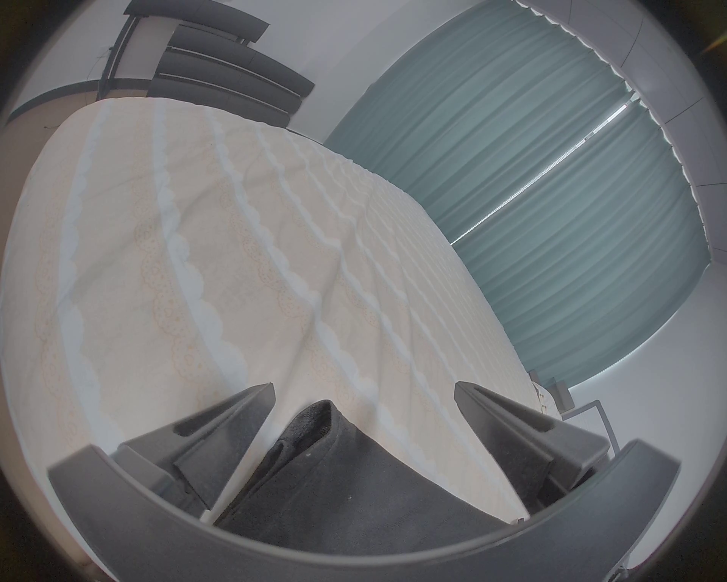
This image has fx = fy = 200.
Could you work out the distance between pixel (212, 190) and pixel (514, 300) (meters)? 1.740 m
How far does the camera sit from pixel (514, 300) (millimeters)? 1286 mm
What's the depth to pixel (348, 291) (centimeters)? 20.5 cm
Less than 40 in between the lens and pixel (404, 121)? No
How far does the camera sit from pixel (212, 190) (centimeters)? 14.2 cm
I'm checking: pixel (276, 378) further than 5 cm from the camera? Yes
